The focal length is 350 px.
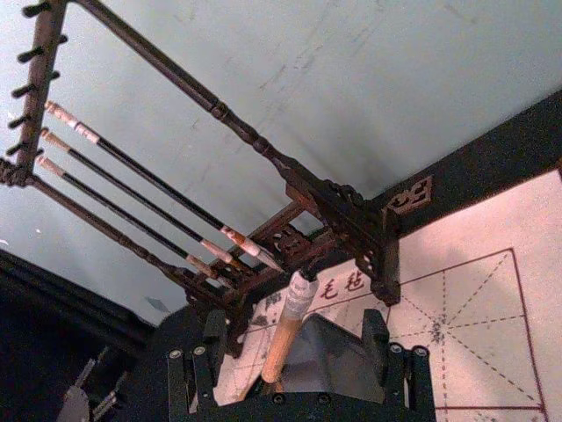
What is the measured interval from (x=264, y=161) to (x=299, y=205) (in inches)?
5.99

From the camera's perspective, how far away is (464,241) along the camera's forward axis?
0.264 metres

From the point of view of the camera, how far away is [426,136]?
1.149 feet

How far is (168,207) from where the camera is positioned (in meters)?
0.562

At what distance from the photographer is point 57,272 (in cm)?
92.6

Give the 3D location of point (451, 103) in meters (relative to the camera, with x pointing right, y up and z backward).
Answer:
(0.160, 0.100, -0.319)

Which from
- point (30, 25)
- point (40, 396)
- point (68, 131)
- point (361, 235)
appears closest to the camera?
point (361, 235)

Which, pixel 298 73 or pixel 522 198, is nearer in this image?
pixel 522 198

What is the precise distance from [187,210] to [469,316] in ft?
1.421

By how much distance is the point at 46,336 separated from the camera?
0.886 metres

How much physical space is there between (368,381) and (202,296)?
27.2 cm

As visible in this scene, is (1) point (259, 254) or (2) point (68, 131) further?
(2) point (68, 131)

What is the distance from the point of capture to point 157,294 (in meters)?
0.851

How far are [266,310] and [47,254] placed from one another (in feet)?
2.226

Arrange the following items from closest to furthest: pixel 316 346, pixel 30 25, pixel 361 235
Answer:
pixel 316 346 < pixel 361 235 < pixel 30 25

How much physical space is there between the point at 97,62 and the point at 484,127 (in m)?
0.422

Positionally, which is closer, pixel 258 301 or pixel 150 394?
pixel 258 301

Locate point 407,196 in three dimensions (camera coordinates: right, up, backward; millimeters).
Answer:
(133, 15, -357)

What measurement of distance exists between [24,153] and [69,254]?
54.4 centimetres

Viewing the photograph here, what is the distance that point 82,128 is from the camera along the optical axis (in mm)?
295

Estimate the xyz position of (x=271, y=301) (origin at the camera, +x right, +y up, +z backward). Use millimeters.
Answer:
(-10, -122, -468)

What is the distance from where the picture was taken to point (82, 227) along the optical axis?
70.2 centimetres

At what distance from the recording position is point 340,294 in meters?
0.351
